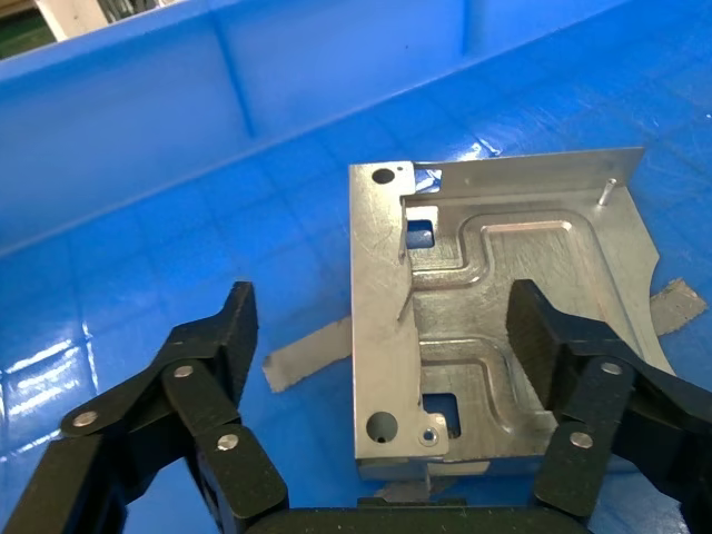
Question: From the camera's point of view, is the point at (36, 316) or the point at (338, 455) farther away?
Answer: the point at (36, 316)

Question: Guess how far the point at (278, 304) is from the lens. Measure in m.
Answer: 0.24 meters

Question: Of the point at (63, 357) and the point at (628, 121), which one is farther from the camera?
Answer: the point at (628, 121)

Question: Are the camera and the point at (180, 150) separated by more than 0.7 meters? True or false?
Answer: false

